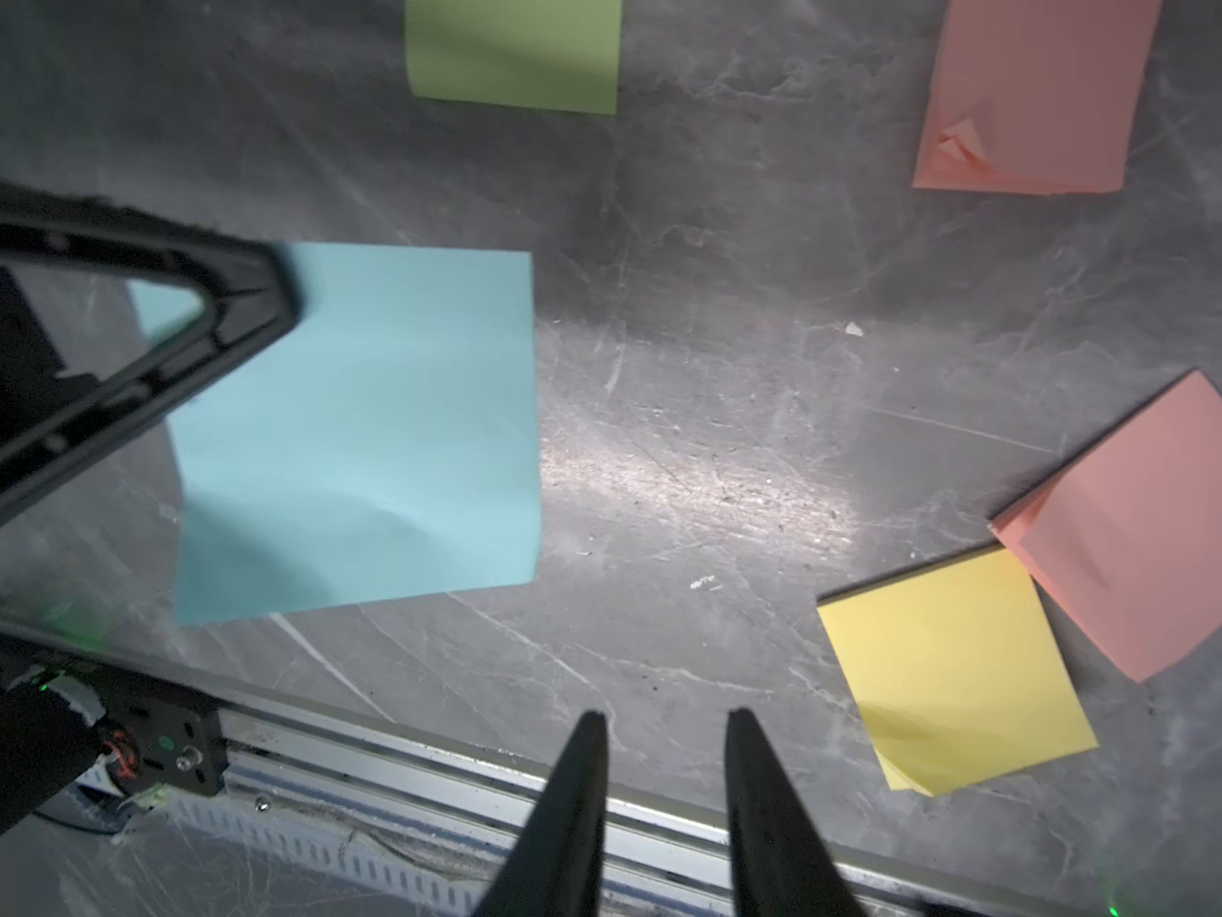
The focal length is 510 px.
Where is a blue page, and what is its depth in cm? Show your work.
Pixel: (356, 456)
Opposite edges: (344, 244), (360, 601)
Span in pixels = √((360 − 344)² + (601 − 244)²) = 357 px
Real span ≈ 7.5 cm
Distance = focal length × real span ÷ span in pixels = 510 × 7.5 ÷ 357 = 10.7 cm
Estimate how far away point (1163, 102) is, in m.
0.144
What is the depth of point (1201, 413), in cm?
16.5
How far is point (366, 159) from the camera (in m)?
0.192
